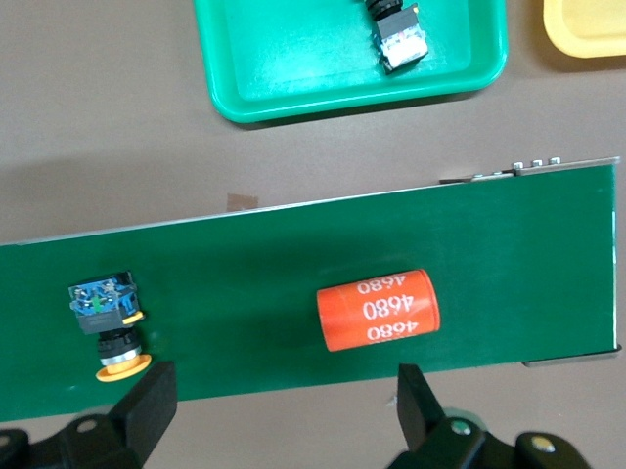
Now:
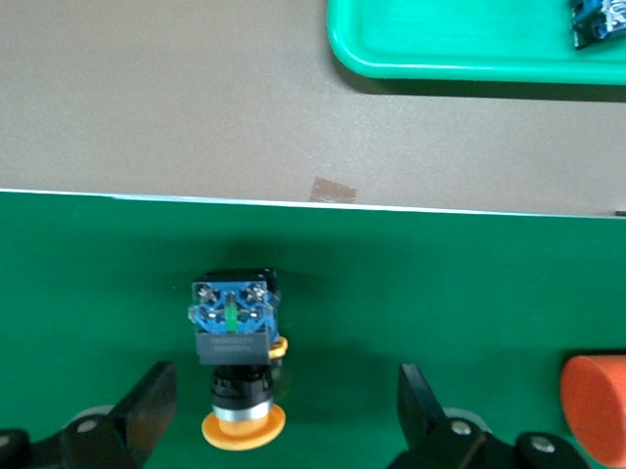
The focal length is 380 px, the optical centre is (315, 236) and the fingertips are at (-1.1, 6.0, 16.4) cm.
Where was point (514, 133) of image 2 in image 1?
[358, 139]
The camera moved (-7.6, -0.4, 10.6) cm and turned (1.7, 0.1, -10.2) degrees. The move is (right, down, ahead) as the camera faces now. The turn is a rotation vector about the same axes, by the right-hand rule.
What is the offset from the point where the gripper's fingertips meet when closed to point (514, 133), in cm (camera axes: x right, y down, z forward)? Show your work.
In image 1: (358, 139)
Lens distortion: small
With the camera's turn undone = (358, 139) rotated by (-1.7, -0.1, 10.2) degrees = (372, 160)
Disparity in x = 372 - 514 = -142 px
Pixels from centre = 372 - 315 = 57 px
Depth = (focal length * move right - pixels from centre * move ahead) / disparity = (380 * (-7.6) - 57 * 10.6) / (-142) = (-2888 - 604.2) / (-142) = -3492.2 / (-142) = 24.6 cm
Right of the camera = (x - centre x) * depth / focal length = (514 - 315) * 24.6 / 380 = 12.9 cm
Down from the camera = (y - centre y) * depth / focal length = (133 - 236) * 24.6 / 380 = -6.7 cm
From the fingertips = (right, down, depth) - fingertips = (12.9, -6.7, 24.6) - (-1.1, 6.0, 16.4) = (14.0, -12.7, 8.2) cm
If I closed now, would that point be between the fingertips? no
